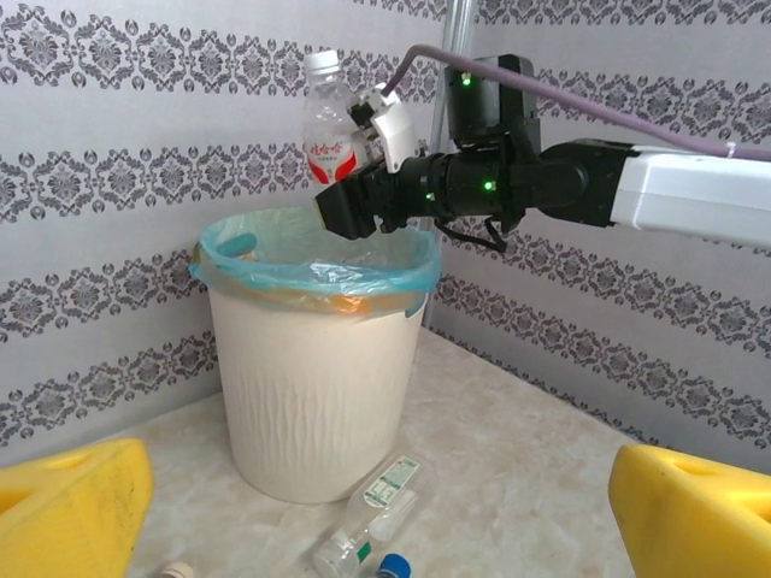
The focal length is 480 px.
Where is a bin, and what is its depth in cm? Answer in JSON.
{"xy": [317, 312], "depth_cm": 43.0}
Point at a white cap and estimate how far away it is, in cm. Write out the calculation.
Location: (319, 63)
Edges: (305, 66), (337, 60)
Size in the image = √((337 - 305)² + (66 - 60)²) = 33 px
Physical size ≈ 3.0 cm
Depth = focal length · physical size / size in the image = 480 · 3.0 / 33 = 43.6 cm
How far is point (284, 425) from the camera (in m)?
0.51
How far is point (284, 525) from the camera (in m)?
0.54
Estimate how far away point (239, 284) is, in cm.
43.7
